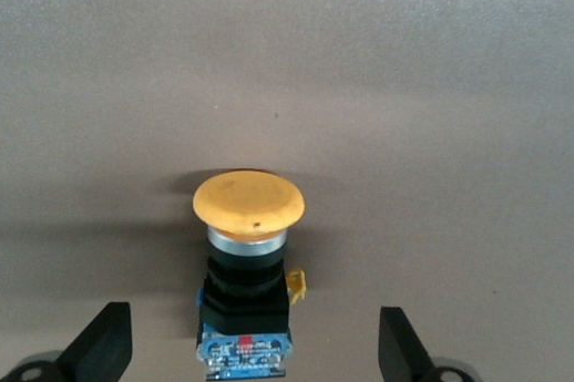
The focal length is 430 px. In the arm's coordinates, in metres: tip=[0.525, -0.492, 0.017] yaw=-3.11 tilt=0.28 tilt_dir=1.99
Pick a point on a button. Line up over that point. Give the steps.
Button: pixel (246, 264)
Spot straight below the gripper: (255, 330)
Offset right in the image ≈ -0.002 m
Offset up in the image ≈ 0.035 m
Image right, in the arm's axes = (cos(yaw), sin(yaw)) = (cos(-3.11), sin(-3.11)) = (-1.000, -0.032)
Image up, in the arm's axes = (-sin(yaw), cos(yaw)) = (0.032, -1.000)
Move = offset right × image right + offset up × image up = -0.002 × (-1.000, -0.032) + 0.035 × (0.032, -1.000) = (0.003, -0.035) m
Goal = tip + move = (0.525, -0.492) + (0.003, -0.035) = (0.528, -0.527) m
Distance to move = √(0.003² + (-0.035)²) = 0.035 m
Lined up already (within 0.02 m)? 0.035 ≥ 0.02, so no
